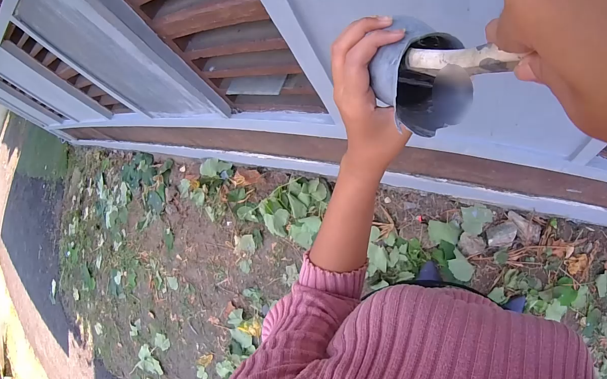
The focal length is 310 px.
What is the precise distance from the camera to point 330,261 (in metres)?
0.324

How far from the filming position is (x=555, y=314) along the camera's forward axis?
2.959ft

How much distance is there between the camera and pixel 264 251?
147.7 cm

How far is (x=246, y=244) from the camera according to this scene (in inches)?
59.57

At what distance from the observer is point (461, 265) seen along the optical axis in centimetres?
110.4

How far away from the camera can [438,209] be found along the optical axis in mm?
1174

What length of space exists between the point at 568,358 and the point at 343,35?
30.2cm

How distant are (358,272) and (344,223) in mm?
70

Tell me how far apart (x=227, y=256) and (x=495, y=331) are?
145.8 centimetres

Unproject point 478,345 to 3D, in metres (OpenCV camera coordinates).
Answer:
(0.125, 0.116, 0.182)

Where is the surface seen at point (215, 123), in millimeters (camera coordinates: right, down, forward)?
(-321, -234, 1068)

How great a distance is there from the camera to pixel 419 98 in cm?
21.8

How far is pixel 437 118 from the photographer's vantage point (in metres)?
0.199

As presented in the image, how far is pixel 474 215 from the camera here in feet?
3.683

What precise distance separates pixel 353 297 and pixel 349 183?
0.142 m

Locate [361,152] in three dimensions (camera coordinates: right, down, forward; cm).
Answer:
(4.9, -3.2, 26.2)

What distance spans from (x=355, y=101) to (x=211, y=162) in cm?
146.0
